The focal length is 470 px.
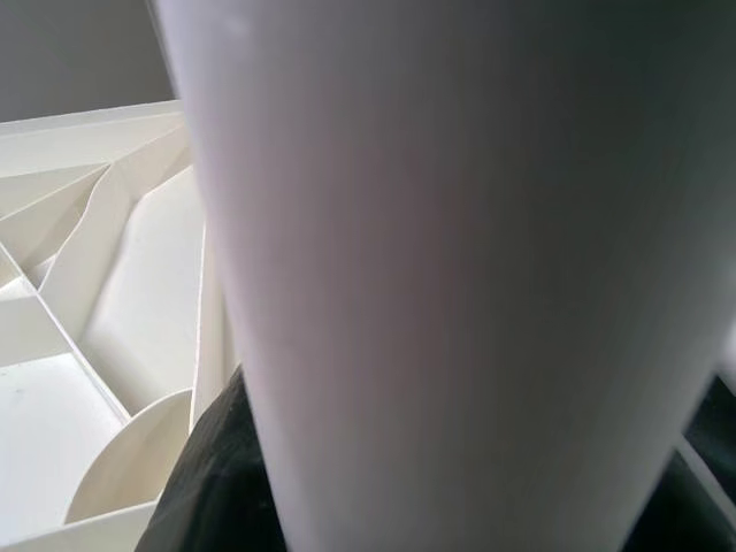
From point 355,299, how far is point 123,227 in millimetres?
241

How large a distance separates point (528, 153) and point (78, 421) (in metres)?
0.152

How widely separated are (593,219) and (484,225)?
3.0 cm

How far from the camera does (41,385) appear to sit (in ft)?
0.535

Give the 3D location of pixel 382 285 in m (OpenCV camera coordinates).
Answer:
(0.002, 0.002, 0.064)

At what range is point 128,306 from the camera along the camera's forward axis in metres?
0.198

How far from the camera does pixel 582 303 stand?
6.8 cm

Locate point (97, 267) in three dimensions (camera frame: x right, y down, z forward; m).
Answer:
(-0.135, 0.000, 0.231)

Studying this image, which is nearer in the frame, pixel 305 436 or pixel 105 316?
pixel 305 436

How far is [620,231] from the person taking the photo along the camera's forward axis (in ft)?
0.236

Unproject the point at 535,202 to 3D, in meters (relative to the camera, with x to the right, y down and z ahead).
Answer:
(0.029, -0.011, 0.082)

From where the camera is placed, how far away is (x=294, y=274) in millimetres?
76

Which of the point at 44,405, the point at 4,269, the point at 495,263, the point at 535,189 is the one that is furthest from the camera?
the point at 4,269

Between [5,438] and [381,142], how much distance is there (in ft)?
0.521

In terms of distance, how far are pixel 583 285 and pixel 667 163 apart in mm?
20

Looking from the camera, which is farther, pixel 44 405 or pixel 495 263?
pixel 44 405

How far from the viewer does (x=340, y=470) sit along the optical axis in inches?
2.48

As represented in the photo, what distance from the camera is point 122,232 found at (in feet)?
0.853

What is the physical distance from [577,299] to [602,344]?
0.036 ft

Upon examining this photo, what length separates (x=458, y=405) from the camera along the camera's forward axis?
5.5 centimetres

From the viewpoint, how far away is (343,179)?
0.062 m

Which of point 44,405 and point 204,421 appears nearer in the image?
point 204,421

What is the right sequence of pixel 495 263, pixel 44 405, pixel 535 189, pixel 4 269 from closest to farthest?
1. pixel 495 263
2. pixel 535 189
3. pixel 44 405
4. pixel 4 269
